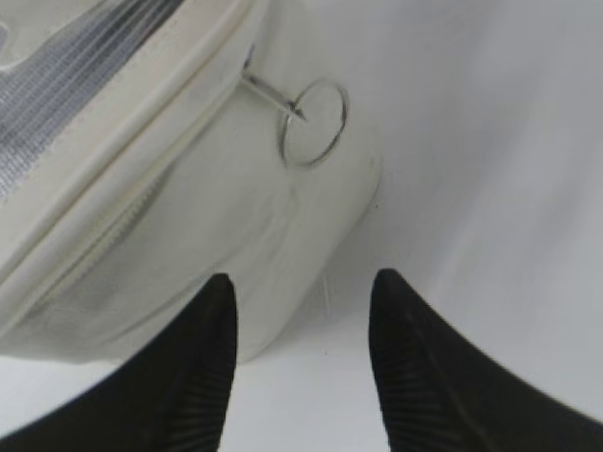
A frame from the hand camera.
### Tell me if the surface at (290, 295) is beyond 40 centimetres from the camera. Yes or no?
no

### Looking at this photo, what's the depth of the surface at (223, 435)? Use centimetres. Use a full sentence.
The surface at (223, 435) has a depth from the camera of 19.4 centimetres.

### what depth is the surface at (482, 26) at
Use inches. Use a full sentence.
The z-distance from the camera to the surface at (482, 26) is 7.5 inches.

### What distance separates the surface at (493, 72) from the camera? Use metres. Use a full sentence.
The surface at (493, 72) lies at roughly 0.184 metres from the camera.

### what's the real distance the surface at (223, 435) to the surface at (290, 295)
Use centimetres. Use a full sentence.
The distance of the surface at (223, 435) from the surface at (290, 295) is about 6.1 centimetres.

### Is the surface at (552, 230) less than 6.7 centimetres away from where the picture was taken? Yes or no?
no

